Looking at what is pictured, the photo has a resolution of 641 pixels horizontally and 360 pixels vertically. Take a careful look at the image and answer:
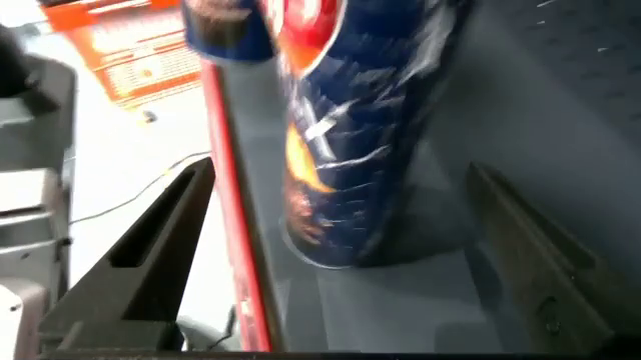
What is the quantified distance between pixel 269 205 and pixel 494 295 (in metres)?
0.157

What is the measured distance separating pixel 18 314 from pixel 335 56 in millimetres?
361

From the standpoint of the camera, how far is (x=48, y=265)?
33.4 centimetres

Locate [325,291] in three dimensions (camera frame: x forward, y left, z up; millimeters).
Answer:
(206, -4, -70)

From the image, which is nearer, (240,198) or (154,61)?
(240,198)

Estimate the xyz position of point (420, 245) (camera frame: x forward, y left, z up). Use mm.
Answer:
(223, -69, -45)

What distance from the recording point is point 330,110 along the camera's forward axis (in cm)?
10.1

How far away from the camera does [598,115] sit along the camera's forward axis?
258 millimetres

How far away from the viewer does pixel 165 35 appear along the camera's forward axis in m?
0.774

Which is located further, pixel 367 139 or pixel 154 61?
pixel 154 61

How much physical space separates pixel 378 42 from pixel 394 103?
0.020 m

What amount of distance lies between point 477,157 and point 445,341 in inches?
5.50

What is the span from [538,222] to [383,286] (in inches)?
5.21

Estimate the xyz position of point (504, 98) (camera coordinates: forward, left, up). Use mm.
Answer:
(292, -165, 72)

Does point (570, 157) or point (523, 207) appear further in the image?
point (570, 157)

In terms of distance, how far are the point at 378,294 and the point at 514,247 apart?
4.92 inches

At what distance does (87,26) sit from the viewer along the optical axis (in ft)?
2.215

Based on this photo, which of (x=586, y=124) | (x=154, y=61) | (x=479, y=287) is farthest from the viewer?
(x=154, y=61)

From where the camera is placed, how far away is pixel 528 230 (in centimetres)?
8.7

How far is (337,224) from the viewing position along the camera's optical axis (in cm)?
15.0

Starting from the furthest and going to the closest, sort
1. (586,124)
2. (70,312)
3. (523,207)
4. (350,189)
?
(586,124) → (350,189) → (523,207) → (70,312)

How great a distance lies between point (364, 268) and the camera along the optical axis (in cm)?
21.4

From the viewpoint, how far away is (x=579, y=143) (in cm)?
26.1
